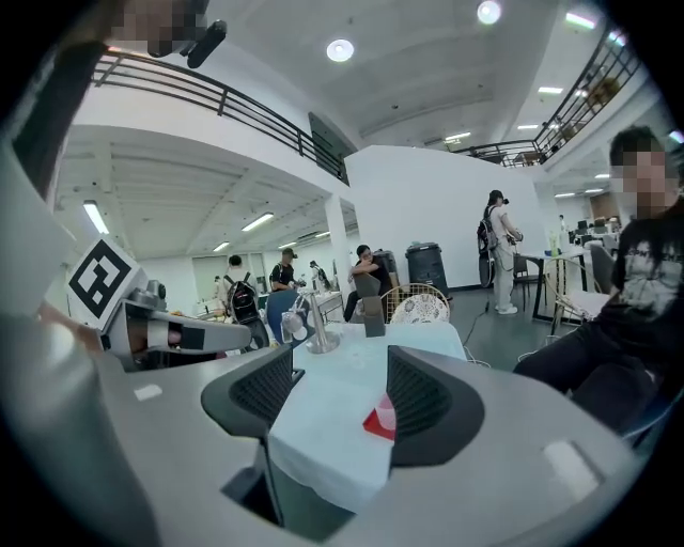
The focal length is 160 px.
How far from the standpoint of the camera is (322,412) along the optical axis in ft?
1.00

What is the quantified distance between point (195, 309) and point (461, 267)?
7.06 metres

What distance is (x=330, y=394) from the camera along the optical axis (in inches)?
14.42

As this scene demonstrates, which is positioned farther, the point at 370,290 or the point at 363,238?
the point at 363,238

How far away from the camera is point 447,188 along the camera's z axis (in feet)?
8.22

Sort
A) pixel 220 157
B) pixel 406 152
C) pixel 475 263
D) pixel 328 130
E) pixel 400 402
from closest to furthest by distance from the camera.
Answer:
pixel 400 402 → pixel 220 157 → pixel 475 263 → pixel 406 152 → pixel 328 130

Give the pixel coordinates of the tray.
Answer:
(372, 424)

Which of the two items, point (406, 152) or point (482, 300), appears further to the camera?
point (406, 152)

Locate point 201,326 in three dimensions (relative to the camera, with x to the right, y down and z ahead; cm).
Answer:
(-12.5, 5.1, 11.6)

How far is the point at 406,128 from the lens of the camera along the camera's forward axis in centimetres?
392.1

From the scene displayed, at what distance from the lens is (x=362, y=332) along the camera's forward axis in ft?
2.32

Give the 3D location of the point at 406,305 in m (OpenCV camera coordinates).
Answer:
(0.487, 0.257, 1.112)

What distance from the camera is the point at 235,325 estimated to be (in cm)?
14.6

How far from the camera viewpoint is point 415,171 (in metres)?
2.76

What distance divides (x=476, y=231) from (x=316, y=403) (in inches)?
131.72

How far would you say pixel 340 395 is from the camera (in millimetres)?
355

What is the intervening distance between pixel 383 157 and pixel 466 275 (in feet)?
9.62

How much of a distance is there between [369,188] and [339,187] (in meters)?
0.67
